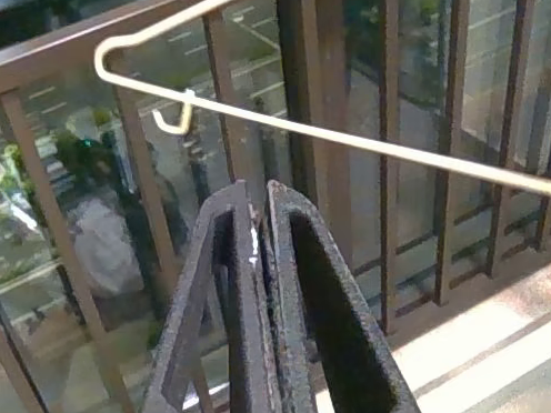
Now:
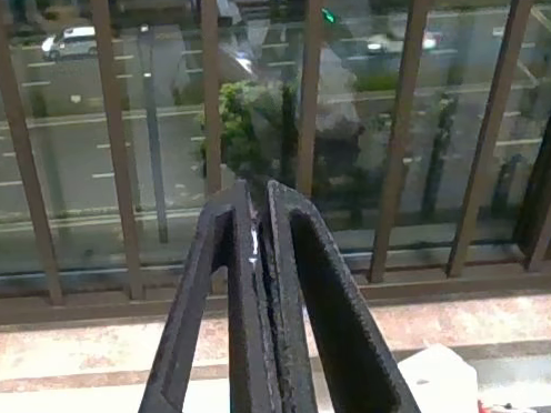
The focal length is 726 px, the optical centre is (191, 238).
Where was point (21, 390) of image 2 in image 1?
out of view
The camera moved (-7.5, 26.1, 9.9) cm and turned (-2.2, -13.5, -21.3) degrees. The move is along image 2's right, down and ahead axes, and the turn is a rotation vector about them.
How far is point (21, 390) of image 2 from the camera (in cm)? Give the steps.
Match in image 1: out of view, so can't triangulate
Estimated depth: about 115.2 cm
